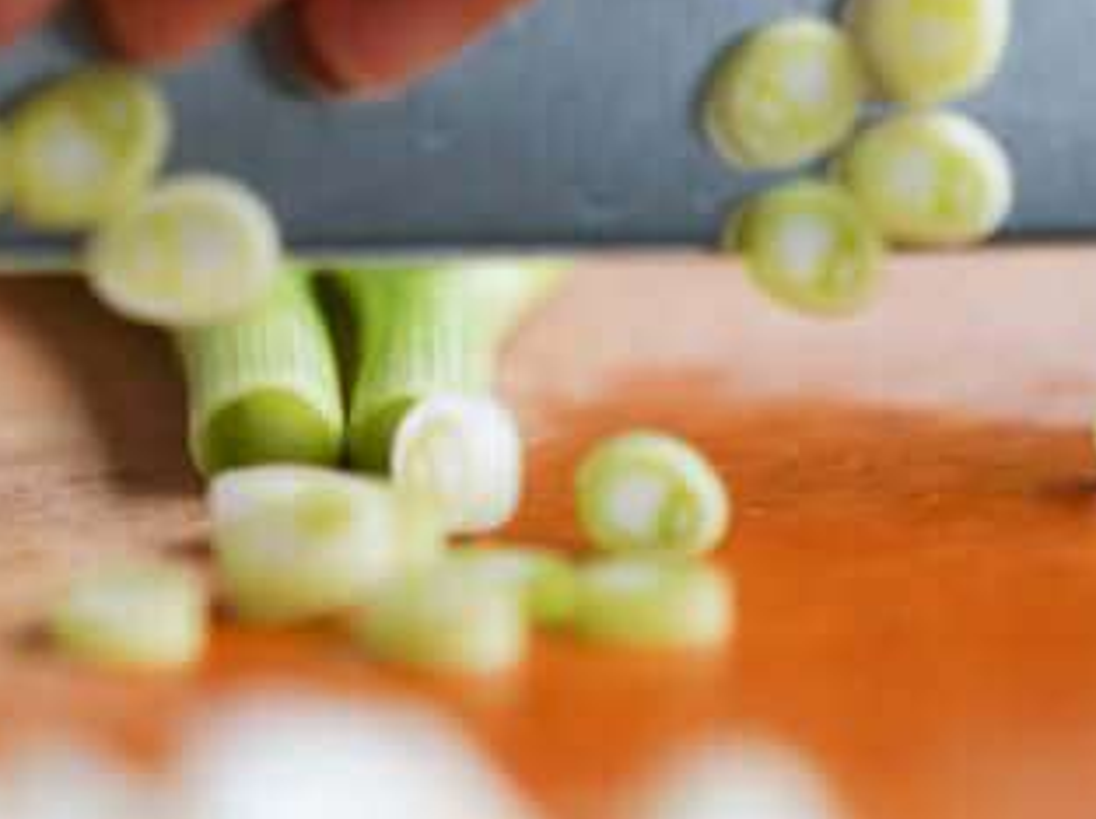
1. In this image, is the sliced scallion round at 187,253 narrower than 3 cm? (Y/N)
Y
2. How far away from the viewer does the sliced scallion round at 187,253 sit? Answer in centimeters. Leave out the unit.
20.6
